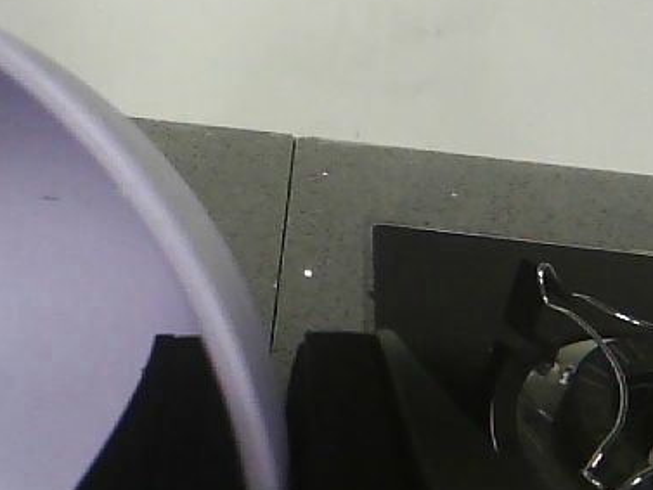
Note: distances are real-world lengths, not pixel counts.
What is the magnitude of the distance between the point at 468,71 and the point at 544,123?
7.8 cm

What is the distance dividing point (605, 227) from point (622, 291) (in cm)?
7.3

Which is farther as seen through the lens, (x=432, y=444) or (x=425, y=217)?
(x=425, y=217)

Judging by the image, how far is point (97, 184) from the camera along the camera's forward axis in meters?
0.136

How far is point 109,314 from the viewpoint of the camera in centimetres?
14.8

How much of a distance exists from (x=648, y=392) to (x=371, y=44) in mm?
310

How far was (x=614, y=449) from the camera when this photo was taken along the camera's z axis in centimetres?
45.2

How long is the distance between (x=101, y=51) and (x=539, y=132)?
0.348 m

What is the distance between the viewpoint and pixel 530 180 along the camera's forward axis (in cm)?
67.8

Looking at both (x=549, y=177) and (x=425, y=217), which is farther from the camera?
(x=549, y=177)

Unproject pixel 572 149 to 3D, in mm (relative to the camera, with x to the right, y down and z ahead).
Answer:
(195, -77, 694)

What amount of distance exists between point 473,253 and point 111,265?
47.0 cm

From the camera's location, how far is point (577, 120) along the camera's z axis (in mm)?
677

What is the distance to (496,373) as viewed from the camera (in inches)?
19.90

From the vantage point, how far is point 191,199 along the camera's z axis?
102 mm

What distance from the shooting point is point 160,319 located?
5.61 inches

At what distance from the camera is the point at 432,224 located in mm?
618

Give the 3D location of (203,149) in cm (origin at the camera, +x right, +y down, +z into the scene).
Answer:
(-9.5, -7.4, 65.5)

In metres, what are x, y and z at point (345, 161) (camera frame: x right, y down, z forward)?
(0.015, -0.065, 0.667)

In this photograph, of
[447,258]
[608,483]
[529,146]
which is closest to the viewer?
[608,483]

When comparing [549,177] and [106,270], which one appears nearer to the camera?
[106,270]

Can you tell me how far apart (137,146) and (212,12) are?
1.806 feet

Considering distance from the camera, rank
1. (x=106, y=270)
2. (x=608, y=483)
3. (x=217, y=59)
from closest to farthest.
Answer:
(x=106, y=270), (x=608, y=483), (x=217, y=59)
